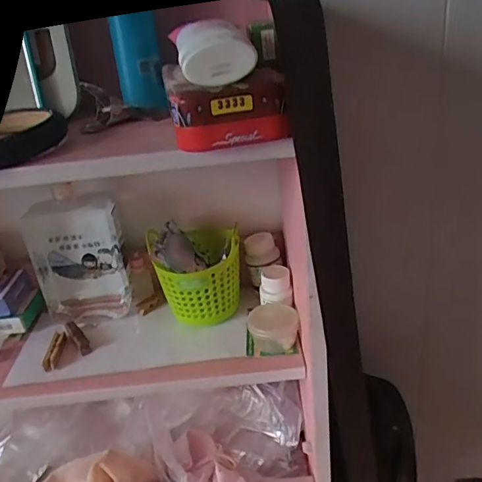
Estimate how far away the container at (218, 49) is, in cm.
33.6
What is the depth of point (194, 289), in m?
0.543
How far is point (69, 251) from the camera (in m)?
0.579
